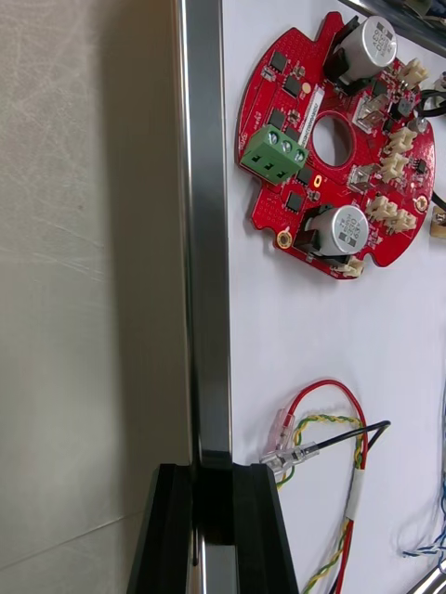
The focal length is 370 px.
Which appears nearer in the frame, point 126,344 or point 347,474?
point 126,344

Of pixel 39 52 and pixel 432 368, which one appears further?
pixel 432 368

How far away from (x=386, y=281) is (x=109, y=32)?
0.169m

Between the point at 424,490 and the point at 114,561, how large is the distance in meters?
0.206

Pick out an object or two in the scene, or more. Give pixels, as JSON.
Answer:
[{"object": "metal tray", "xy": [205, 233]}]

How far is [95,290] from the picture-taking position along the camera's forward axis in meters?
0.118

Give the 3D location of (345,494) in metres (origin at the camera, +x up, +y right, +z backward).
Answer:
(-0.110, 0.072, -0.202)

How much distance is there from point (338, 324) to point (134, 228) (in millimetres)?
115

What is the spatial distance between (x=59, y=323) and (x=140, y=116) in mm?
71

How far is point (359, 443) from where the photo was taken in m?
0.201

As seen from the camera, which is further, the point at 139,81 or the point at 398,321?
the point at 398,321

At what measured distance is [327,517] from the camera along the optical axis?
0.644 ft

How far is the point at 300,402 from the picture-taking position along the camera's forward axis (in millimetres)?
177

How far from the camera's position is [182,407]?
13.8 centimetres

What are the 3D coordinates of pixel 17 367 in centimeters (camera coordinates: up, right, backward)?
(-2.1, -5.9, -10.8)

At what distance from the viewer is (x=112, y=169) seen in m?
0.116

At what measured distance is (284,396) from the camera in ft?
0.563

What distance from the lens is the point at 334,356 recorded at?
185mm
